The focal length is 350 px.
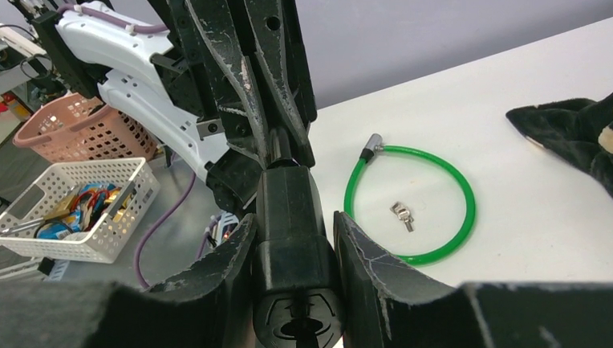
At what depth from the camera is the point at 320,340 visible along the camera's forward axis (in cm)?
10.3

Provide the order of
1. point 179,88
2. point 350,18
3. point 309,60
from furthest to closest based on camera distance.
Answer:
point 309,60 > point 350,18 > point 179,88

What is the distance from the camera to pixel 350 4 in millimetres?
660

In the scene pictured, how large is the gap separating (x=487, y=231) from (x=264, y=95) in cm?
39.0

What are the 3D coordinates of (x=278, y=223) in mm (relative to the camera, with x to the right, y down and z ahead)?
(-8, 15, 105)

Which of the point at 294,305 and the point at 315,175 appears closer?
the point at 294,305

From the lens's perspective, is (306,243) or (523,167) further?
(523,167)

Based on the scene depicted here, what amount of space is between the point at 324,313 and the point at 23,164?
13.916ft

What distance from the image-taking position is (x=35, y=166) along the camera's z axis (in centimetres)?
318.0

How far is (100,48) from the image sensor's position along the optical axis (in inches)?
15.43

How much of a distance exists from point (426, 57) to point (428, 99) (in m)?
0.13

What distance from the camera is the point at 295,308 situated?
9.4cm

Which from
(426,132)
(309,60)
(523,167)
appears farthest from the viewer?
(309,60)

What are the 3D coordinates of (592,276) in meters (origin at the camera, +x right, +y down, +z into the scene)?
(0.310, 0.111, 0.373)

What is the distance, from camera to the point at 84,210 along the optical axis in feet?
2.38

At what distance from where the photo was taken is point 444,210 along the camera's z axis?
48.7 cm

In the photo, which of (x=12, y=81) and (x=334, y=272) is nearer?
(x=334, y=272)

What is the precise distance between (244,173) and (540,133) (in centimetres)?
43.5

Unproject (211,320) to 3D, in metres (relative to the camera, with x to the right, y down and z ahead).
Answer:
(-0.018, 0.027, 0.064)

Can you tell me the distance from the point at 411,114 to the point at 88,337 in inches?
26.46

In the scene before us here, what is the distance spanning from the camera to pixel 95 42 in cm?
39.0

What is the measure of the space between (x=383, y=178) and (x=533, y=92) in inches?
11.86

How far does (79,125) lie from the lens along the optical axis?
73.5 cm
